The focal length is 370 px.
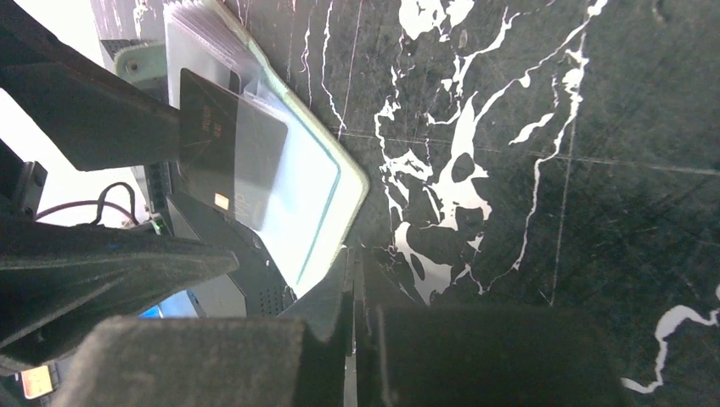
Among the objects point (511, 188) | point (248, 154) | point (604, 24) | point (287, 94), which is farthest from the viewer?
point (248, 154)

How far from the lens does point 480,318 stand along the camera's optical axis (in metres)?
0.04

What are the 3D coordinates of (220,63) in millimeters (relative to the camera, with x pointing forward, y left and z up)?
(177, 68, 70)

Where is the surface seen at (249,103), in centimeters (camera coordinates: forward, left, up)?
(16.6, 5.0, 4.7)

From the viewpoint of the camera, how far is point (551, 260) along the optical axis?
0.304 ft

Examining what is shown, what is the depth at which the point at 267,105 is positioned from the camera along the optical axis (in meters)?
0.17

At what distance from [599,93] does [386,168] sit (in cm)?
6.9

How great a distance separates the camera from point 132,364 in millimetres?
36

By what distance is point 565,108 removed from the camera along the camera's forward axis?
0.263 feet

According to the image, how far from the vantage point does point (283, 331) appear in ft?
0.13

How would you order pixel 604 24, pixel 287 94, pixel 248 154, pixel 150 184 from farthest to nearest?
pixel 150 184 > pixel 248 154 > pixel 287 94 > pixel 604 24

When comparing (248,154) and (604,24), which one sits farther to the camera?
(248,154)

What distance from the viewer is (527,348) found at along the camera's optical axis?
0.04 m

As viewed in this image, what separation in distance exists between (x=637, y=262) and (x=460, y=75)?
6.1 centimetres

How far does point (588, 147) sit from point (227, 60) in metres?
0.16

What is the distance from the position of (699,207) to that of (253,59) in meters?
0.17

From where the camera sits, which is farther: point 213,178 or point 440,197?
point 213,178

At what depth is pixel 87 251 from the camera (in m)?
0.12

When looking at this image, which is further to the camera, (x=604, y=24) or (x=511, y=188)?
(x=511, y=188)

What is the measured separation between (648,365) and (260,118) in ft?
0.53

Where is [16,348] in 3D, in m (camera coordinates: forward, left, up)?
(0.128, 0.120, -0.049)

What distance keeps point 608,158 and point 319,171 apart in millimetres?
107

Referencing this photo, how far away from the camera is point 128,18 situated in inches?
13.95
